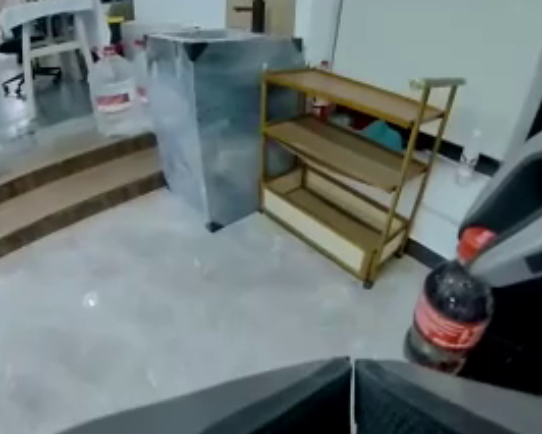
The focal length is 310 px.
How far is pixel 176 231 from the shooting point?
1532 millimetres

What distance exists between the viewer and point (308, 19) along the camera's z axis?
1222 millimetres

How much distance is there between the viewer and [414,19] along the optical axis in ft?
3.343

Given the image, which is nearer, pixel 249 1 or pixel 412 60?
pixel 412 60

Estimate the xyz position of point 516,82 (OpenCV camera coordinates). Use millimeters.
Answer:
(854, -494, 820)

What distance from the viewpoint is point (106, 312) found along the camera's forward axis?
45.69 inches

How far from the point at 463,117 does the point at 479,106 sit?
8.2 cm

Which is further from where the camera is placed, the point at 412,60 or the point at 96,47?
the point at 96,47

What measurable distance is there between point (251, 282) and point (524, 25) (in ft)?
4.627

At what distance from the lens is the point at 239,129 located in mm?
1300

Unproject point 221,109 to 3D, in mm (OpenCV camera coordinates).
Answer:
(-205, -419, 1200)

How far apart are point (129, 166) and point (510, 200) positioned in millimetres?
2003

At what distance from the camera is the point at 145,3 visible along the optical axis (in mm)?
2560

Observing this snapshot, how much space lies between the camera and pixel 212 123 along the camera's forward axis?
3.982ft

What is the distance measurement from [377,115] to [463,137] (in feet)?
1.694

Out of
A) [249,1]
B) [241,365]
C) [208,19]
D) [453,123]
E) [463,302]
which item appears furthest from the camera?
[208,19]

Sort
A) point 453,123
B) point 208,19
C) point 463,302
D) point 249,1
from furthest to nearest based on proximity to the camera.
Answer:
point 208,19 > point 249,1 > point 453,123 > point 463,302

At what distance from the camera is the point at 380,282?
120.2cm

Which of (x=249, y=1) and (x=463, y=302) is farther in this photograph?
(x=249, y=1)

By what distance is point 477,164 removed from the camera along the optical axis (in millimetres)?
1066

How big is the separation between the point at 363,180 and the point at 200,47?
2.403ft

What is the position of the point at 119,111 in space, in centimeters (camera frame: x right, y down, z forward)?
(-96.5, -64.1, 187.2)

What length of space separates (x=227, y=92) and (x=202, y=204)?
1.717 feet
